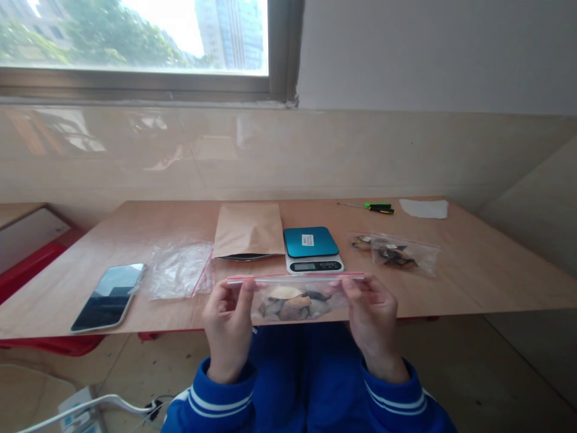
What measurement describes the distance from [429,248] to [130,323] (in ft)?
2.183

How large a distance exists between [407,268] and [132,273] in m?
0.630

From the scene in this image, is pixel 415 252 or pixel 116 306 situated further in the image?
pixel 415 252

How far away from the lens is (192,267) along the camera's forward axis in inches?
17.26

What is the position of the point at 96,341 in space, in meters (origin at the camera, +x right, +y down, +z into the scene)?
(-0.784, 0.680, 0.758)

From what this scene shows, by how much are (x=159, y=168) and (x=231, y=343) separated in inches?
28.47

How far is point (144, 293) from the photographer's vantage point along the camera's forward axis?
1.230ft

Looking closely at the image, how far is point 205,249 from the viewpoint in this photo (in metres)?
0.493

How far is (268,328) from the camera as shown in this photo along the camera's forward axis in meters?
0.452

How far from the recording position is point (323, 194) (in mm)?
694

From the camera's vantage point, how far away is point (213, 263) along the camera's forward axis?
45.9 cm

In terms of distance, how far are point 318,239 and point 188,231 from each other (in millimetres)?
375

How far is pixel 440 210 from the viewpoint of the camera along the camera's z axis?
27.70 inches

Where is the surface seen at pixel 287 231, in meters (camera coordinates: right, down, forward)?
(-0.003, 0.058, 0.540)

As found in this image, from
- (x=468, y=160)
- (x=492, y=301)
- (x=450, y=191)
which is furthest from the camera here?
(x=450, y=191)

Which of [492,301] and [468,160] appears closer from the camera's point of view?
[492,301]

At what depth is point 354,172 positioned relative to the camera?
2.149 ft

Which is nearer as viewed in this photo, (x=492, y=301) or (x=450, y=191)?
(x=492, y=301)

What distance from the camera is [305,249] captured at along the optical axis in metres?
0.477

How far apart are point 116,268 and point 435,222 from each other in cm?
91.3

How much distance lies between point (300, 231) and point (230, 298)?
0.332 metres

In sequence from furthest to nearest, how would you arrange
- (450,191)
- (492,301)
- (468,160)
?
(450,191), (468,160), (492,301)

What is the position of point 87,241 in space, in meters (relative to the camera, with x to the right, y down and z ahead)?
(-0.543, 0.092, 0.506)
